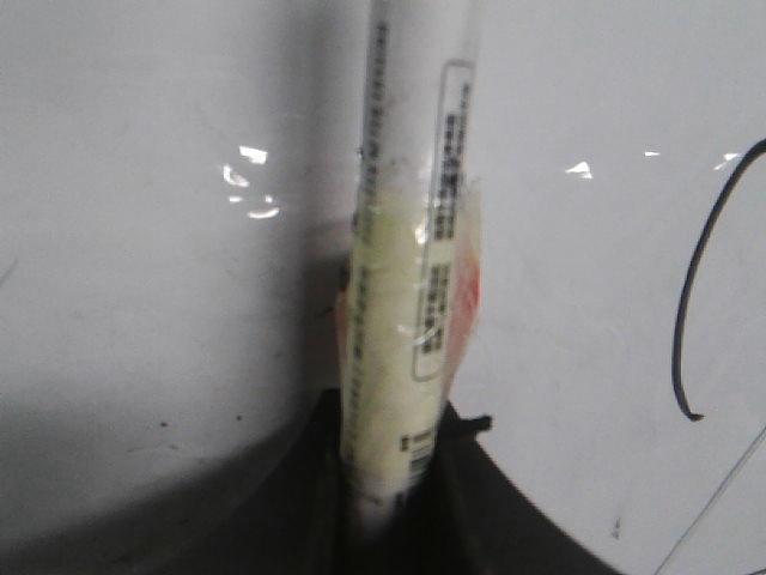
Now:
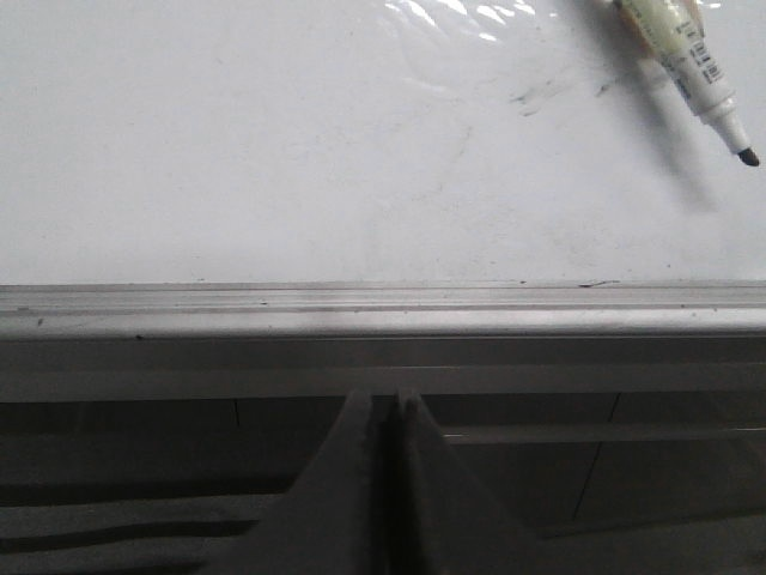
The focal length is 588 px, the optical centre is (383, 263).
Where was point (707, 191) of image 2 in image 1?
out of view
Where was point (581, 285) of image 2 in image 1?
out of view
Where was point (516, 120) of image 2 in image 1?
out of view
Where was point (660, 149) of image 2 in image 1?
out of view
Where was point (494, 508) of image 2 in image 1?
on the gripper
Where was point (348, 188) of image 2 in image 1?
out of view
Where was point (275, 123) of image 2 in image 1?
out of view
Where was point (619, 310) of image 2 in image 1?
out of view
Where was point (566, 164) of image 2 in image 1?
out of view
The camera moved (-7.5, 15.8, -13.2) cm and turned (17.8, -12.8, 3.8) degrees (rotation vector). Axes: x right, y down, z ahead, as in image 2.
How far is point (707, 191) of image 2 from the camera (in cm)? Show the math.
In image 1: out of view, so can't triangulate
Depth by eye ≈ 23.0 cm
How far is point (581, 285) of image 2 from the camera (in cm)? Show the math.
In image 1: out of view, so can't triangulate
Depth by eye ≈ 22.4 cm
